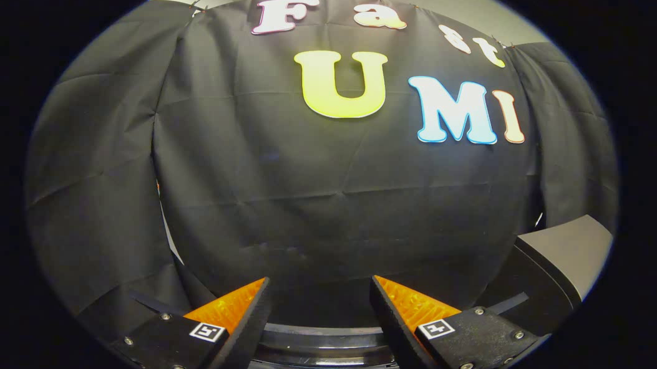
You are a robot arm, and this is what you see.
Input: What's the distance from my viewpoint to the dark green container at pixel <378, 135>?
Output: not in the image
